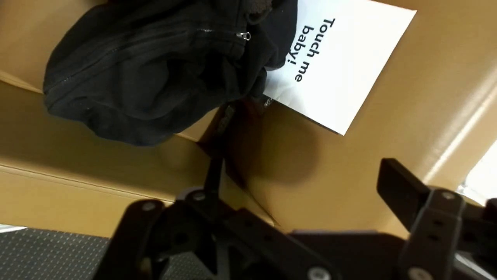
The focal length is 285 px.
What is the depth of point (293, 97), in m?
0.549
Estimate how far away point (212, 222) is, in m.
0.095
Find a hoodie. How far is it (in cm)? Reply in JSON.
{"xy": [155, 74], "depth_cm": 40.1}
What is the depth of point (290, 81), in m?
0.555
